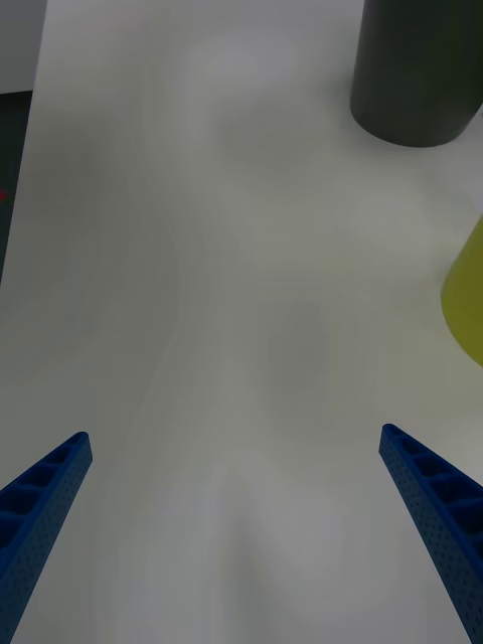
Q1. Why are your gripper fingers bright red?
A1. They aren't red; the gripper fingers are blue.

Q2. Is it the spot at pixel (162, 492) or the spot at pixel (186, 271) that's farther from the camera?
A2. spot at pixel (186, 271)

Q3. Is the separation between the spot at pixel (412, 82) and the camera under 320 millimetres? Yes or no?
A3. no

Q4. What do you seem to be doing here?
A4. Possibly reaching for tabletop objects

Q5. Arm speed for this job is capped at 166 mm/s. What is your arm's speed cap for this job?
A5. 166 mm/s

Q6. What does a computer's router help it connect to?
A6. Other networks, such as the internet

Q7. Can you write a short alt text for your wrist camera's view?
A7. Two blue gripper fingers over a pale surface, with a dark object and a yellow object at the right.

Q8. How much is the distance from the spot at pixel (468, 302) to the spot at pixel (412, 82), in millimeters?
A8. 261

